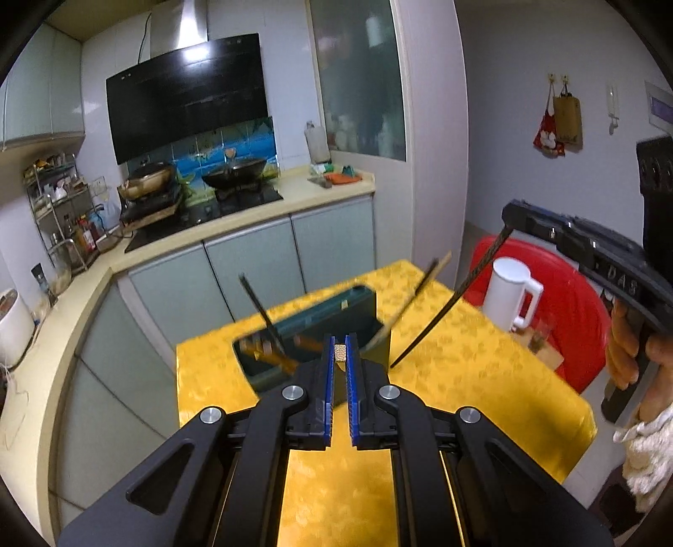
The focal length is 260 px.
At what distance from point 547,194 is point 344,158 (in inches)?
61.12

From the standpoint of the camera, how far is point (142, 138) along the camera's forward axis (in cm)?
88.1

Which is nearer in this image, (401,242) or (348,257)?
(401,242)

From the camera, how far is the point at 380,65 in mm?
718

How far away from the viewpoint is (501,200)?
1.841m

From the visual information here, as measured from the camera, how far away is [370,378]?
9.1 cm

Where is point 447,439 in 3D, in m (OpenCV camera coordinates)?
(0.034, 0.049, 0.063)

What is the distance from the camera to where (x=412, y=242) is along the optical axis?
98.8 centimetres

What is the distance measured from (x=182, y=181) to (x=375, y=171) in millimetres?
1049

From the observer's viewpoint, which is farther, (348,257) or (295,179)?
(295,179)

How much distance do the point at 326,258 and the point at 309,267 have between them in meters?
0.091

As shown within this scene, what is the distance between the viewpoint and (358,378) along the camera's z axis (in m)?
0.087

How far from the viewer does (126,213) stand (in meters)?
0.820

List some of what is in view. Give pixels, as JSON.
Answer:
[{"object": "chopstick", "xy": [340, 354]}]

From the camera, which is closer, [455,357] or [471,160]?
[455,357]

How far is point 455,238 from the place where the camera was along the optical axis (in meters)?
1.083

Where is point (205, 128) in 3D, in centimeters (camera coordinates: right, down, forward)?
(-65.3, -75.5, 102.2)
